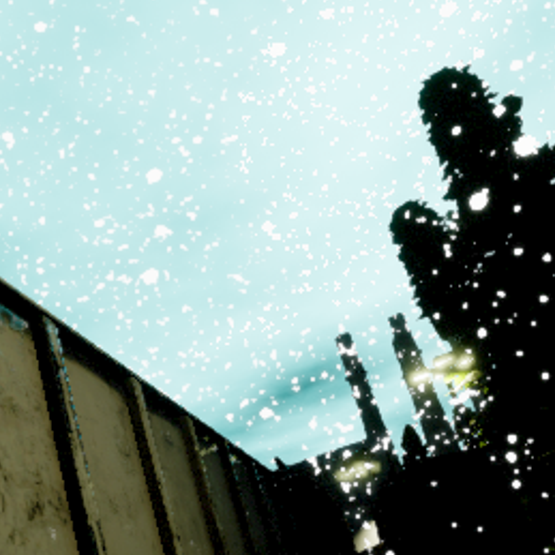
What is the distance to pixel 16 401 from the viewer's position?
9.88 feet

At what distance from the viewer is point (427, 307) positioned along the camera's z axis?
2738 cm

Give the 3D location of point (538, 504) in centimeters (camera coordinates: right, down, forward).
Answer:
(917, 810, 2348)

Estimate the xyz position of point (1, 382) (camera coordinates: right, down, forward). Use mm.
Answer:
(-1234, 479, 2955)

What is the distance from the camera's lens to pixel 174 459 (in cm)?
502

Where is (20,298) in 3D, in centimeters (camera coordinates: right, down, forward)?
(-126, 13, 333)

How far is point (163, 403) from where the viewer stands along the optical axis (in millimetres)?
5190

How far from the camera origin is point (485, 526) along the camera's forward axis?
51.5ft

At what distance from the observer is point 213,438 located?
641 cm

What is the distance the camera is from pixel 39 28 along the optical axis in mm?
5208

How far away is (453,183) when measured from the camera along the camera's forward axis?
2281 centimetres

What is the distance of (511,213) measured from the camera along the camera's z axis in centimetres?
2176
